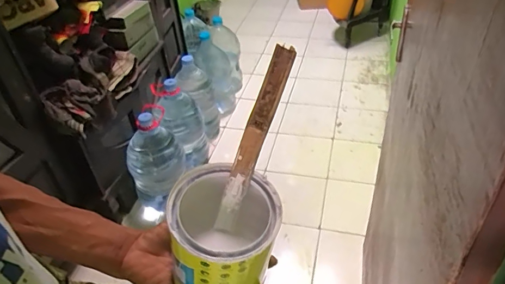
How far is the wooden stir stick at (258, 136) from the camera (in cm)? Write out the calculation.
Opposite edges: (287, 48), (220, 230)
Physical size ≈ 18.8 cm
Size in pixels = sqrt((287 - 220)^2 + (230 - 48)^2) = 194 px
Focal length ≈ 400 px
Depth = focal length * physical size / size in pixels = 400 * 18.8 / 194 = 38.8 cm
